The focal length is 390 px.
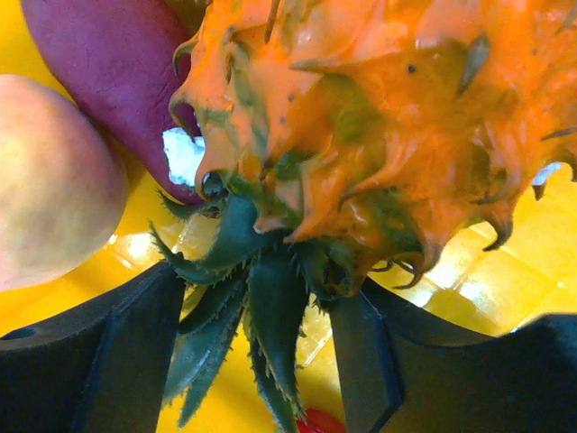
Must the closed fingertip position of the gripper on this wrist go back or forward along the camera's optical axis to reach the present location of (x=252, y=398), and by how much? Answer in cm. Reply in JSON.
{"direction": "forward", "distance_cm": 3.5}

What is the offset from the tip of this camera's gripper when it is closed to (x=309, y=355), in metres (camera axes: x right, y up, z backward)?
(0.021, -0.045, -0.028)

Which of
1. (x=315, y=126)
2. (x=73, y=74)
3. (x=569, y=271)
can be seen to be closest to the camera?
(x=315, y=126)

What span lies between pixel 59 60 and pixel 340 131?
103mm

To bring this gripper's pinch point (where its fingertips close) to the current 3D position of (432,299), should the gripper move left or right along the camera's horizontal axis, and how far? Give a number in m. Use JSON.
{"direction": "right", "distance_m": 0.070}

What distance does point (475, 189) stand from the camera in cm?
7.7

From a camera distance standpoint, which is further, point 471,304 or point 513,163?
point 471,304

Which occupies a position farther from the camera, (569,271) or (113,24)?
(569,271)

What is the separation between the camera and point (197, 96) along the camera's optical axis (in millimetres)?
91

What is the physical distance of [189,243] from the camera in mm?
178

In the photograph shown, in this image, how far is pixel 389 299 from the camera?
9.7 centimetres

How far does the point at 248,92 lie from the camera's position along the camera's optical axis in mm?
82

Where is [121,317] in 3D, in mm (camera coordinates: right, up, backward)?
(-37, -22, -84)

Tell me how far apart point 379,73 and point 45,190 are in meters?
0.11

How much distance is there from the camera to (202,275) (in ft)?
0.35

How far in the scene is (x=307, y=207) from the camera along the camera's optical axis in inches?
3.27

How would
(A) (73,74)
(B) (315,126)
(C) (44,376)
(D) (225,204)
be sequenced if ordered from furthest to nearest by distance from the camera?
(A) (73,74)
(D) (225,204)
(B) (315,126)
(C) (44,376)

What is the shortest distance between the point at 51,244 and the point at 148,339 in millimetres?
54

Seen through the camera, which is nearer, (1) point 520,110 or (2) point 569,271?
(1) point 520,110

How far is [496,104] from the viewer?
69 mm

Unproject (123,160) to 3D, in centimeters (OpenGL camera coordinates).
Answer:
(-7.0, 2.4, -16.3)

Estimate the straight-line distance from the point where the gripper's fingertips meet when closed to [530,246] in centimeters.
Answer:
10.3

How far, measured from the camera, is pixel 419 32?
0.216 ft

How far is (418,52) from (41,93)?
0.377 ft

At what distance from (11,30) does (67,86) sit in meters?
0.04

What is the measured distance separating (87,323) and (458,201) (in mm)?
80

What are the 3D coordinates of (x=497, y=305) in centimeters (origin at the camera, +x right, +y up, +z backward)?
(8.2, -3.5, -15.7)
